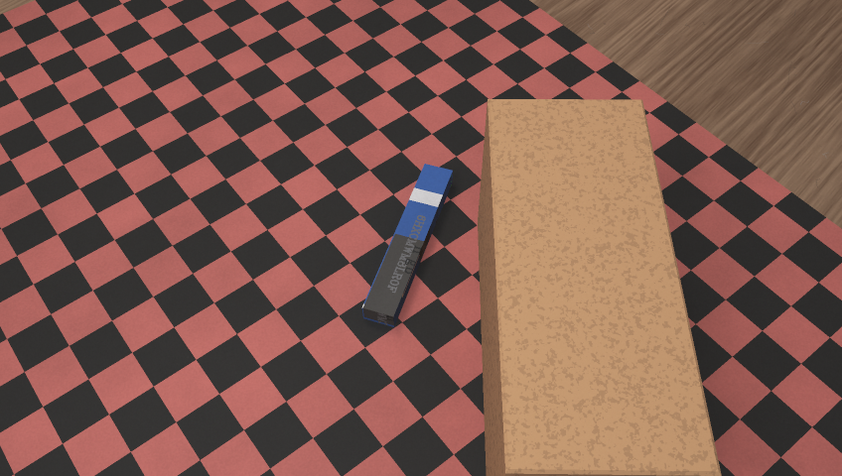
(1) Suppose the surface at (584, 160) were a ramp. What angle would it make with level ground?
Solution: 0 deg
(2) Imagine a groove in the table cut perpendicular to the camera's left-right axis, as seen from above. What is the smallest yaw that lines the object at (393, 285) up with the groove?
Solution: 19 deg
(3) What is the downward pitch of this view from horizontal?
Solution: 54 deg
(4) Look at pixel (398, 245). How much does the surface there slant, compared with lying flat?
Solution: 0 deg
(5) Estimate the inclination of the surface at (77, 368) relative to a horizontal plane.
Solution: 0 deg
